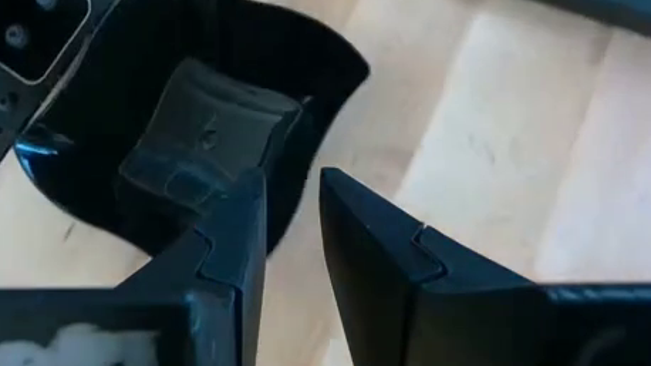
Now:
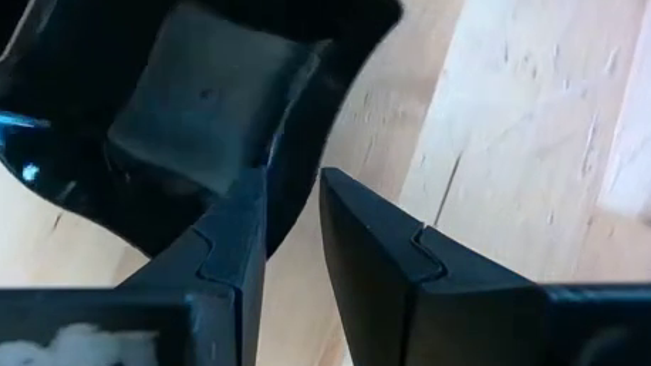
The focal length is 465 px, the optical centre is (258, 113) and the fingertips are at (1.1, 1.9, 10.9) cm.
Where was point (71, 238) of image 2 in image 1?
[83, 246]
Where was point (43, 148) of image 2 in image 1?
[64, 163]
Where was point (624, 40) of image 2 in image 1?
[565, 142]
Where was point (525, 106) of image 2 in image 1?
[483, 182]
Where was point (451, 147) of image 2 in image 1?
[420, 208]
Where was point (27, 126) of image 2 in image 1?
[55, 140]
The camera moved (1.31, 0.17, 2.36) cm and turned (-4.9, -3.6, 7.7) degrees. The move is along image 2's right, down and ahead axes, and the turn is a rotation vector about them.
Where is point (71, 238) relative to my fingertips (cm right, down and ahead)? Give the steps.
Same point in image 1: (83, 246)
Lens distortion: small
Without the rotation = (83, 246) rotated by (4.9, 3.6, -7.7) degrees = (135, 221)
Parallax in x = 135 - 71 = 64 px
Pixels from centre = 135 - 258 = -123 px
Depth = (focal length * move right - pixels from centre * move ahead) / parallax = (465 * 1.31 - (-123) * 2.36) / 64 = (609.15 - (-290.28)) / 64 = 899.43 / 64 = 14.1 cm
Right of the camera = (x - centre x) * depth / focal length = (71 - 258) * 14.1 / 465 = -5.7 cm
Down from the camera = (y - centre y) * depth / focal length = (238 - 113) * 14.1 / 465 = 3.8 cm
Offset = (right, down, depth) - fingertips = (-5.7, 3.8, 14.1) - (1.1, 1.9, 10.9) = (-6.8, 1.9, 3.2) cm
If I closed now, would that point be between the fingertips? no
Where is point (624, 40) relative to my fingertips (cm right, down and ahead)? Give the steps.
Same point in image 1: (565, 142)
Lens distortion: small
Without the rotation = (565, 142) rotated by (4.9, 3.6, -7.7) degrees = (608, 57)
Parallax in y = 57 - 40 = 17 px
Pixels from centre = 57 - 113 = -56 px
Depth = (focal length * move down - pixels from centre * move ahead) / parallax = (465 * 0.17 - (-56) * 2.36) / 17 = (79.05 - (-132.16)) / 17 = 211.21 / 17 = 12.4 cm
Right of the camera = (x - centre x) * depth / focal length = (624 - 258) * 12.4 / 465 = 9.8 cm
Down from the camera = (y - centre y) * depth / focal length = (40 - 113) * 12.4 / 465 = -1.9 cm
Offset = (right, down, depth) - fingertips = (9.8, -1.9, 12.4) - (1.1, 1.9, 10.9) = (8.7, -3.8, 1.5) cm
If I closed now, would that point be between the fingertips? no
